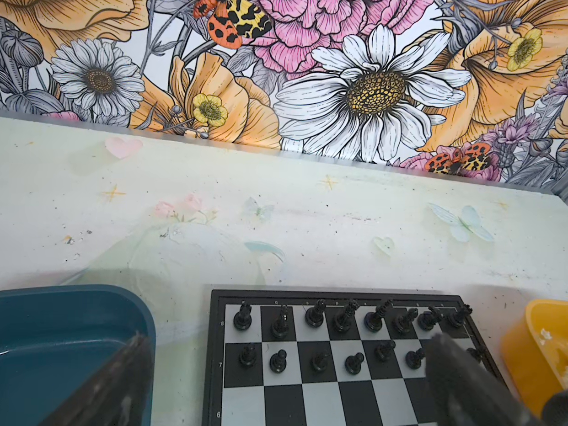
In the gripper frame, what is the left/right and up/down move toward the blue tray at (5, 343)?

The gripper should go 9.3 in to the left and 5.6 in down.

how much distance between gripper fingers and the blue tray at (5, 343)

11.7 in away.

